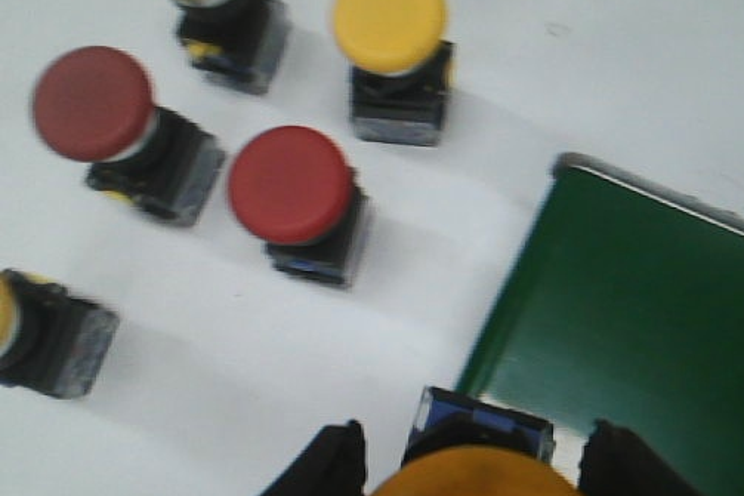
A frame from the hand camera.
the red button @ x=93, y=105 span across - 37 millimetres
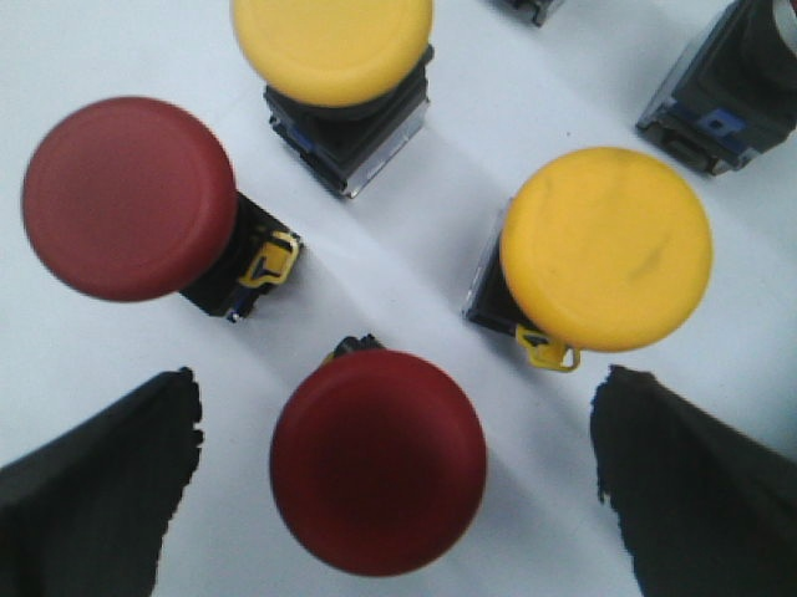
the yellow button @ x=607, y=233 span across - 38 millimetres
